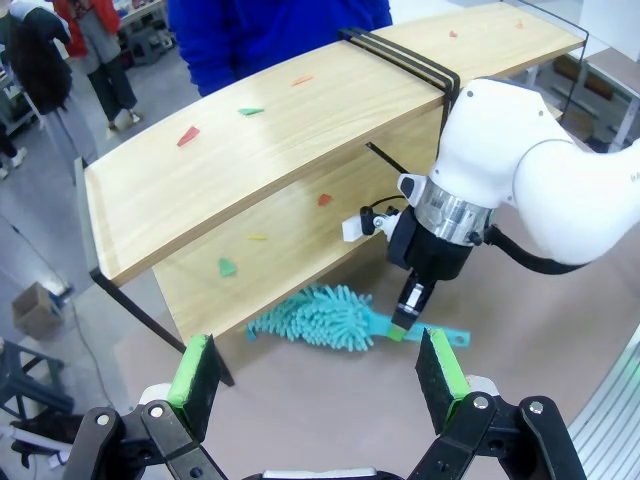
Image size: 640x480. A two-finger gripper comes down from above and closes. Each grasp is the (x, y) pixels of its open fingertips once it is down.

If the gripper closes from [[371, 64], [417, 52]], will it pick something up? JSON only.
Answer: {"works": true}

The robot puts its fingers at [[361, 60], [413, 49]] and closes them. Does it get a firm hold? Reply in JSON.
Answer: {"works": true}

